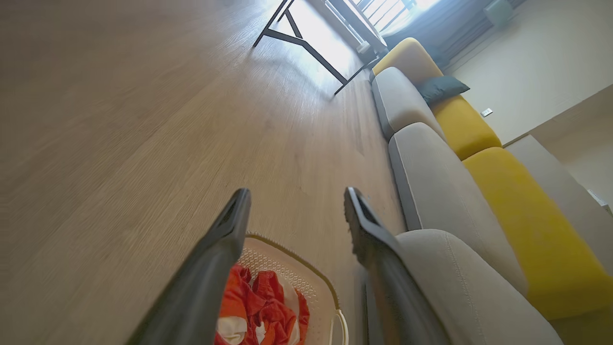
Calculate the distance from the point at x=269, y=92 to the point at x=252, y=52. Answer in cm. 28.9
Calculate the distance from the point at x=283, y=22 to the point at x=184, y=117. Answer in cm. 148.6
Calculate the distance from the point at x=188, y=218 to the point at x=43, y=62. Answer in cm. 50.7
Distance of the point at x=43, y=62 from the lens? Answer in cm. 52.3
